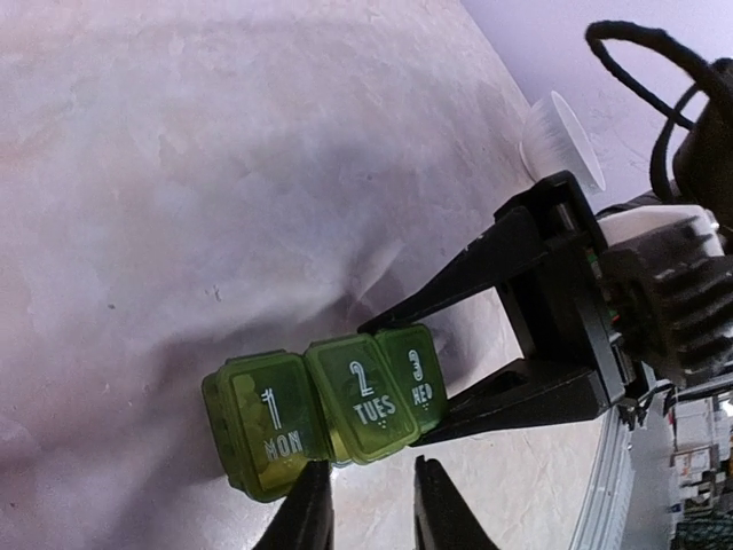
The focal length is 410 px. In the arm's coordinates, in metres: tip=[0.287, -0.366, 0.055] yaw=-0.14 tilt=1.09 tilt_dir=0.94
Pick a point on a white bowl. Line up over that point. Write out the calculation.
White bowl: at (556, 143)
Going straight down, the gripper lands at: (281, 469)
Error right in the image ≈ 0.235 m
Error up in the image ≈ 0.262 m
Image right, in the arm's axes = (cos(yaw), sin(yaw)) = (cos(-0.14), sin(-0.14)) = (0.990, -0.140)
Image up, in the arm's axes = (-sin(yaw), cos(yaw)) = (0.140, 0.990)
Move = error right × image right + error up × image up = 0.235 × (0.990, -0.140) + 0.262 × (0.140, 0.990) = (0.269, 0.226) m
New position = tip + move = (0.287, -0.366) + (0.269, 0.226) = (0.556, -0.140) m
Length of the move = √(0.269² + 0.226²) = 0.351 m
Lined up already (within 0.02 m)? 0.351 ≥ 0.02, so no
